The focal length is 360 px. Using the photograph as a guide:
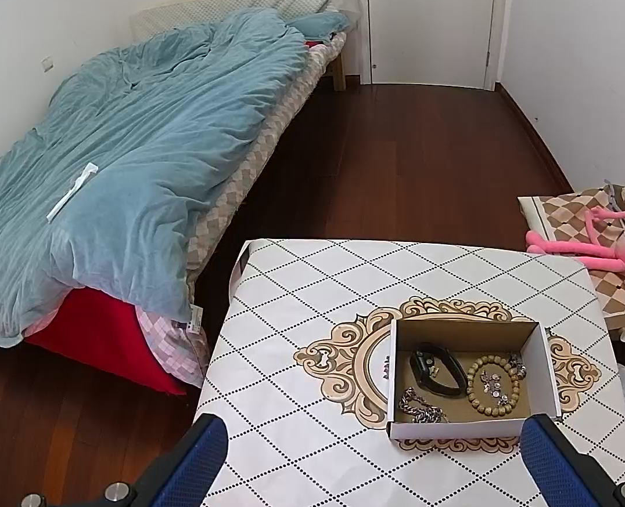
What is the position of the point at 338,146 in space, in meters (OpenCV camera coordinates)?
(0.117, -0.536, 1.724)

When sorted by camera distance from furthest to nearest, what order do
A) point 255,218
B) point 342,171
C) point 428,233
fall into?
point 342,171 > point 255,218 > point 428,233

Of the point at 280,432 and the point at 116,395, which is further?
the point at 116,395

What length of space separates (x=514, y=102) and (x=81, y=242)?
2282 mm

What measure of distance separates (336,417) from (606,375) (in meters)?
0.377

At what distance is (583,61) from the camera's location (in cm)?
95.9

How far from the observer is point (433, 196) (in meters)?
1.366

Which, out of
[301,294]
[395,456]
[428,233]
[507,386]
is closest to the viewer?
[395,456]

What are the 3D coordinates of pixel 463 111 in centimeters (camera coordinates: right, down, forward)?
(87.1, -90.5, 192.9)

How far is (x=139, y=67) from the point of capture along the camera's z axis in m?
1.663

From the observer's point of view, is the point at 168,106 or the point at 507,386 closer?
the point at 507,386

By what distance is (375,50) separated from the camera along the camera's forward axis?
2.153m

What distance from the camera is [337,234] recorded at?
127.7cm

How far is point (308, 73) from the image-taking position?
51.80 inches

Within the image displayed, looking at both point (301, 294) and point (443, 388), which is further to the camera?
point (301, 294)

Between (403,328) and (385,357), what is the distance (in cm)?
6.0

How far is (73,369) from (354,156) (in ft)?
4.904

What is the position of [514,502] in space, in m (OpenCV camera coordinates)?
(0.213, 0.268, 0.270)

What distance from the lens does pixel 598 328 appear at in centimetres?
39.2

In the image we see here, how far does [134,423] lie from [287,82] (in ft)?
3.764

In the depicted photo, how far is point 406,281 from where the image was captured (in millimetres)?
511

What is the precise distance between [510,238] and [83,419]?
5.342ft

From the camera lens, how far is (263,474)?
1.145 ft
